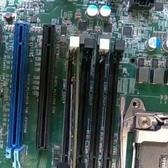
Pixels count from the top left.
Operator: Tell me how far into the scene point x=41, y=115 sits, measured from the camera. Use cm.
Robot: The depth is 17.2 cm.
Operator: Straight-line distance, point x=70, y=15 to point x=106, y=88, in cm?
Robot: roughly 6.1 cm
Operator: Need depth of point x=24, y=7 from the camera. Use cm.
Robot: Its depth is about 18.3 cm.
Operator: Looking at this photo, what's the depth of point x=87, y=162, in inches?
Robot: 7.1 in, roughly.
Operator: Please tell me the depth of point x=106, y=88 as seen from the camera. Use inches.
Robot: Point x=106, y=88 sits about 7.3 in away.
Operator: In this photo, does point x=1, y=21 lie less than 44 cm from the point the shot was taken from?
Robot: Yep
